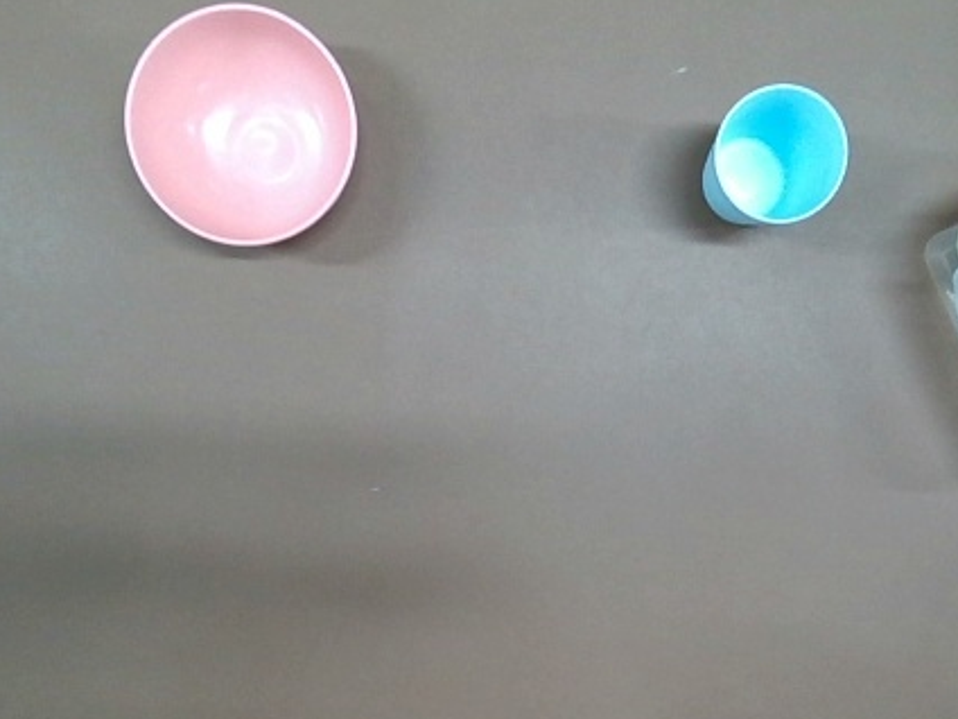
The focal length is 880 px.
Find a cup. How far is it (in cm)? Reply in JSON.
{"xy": [778, 154], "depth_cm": 55.9}
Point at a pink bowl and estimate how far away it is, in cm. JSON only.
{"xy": [240, 125], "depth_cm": 54.1}
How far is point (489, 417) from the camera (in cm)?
58.9
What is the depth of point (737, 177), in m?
0.564
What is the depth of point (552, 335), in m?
0.581
